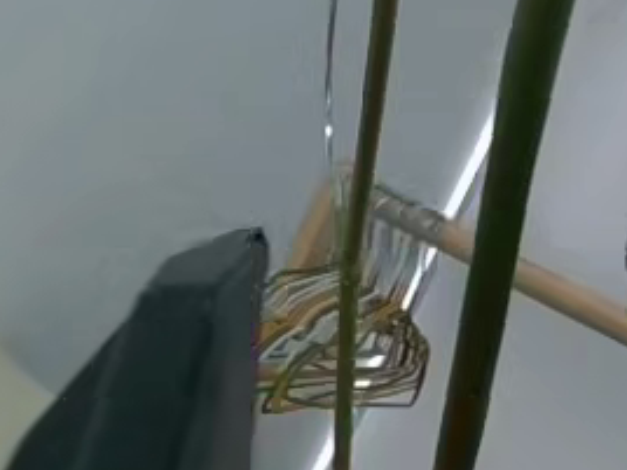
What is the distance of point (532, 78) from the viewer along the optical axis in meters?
0.085

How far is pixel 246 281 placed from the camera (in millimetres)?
88

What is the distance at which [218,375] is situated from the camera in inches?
2.96

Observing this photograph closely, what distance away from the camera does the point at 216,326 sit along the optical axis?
0.077m

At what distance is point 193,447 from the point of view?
0.067m

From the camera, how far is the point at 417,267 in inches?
33.59

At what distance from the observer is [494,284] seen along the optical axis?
9.8cm

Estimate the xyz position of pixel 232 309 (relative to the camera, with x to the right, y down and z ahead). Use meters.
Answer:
(-0.007, 0.007, 0.083)

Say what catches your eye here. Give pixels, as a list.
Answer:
- hanger [389, 354]

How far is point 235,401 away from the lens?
0.081m
